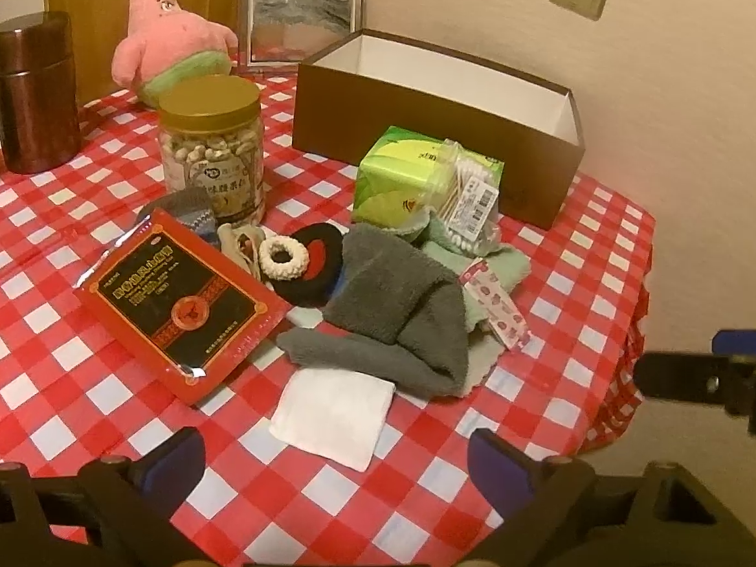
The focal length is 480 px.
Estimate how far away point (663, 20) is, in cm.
45.5
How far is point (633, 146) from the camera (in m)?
0.594
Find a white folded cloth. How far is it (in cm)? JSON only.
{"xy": [333, 415], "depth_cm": 33.0}
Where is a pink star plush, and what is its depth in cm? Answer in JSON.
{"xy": [162, 30], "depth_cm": 55.7}
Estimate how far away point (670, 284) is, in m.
0.654
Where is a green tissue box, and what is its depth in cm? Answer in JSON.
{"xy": [414, 179], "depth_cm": 42.6}
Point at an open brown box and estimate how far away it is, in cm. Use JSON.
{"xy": [440, 121], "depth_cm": 49.2}
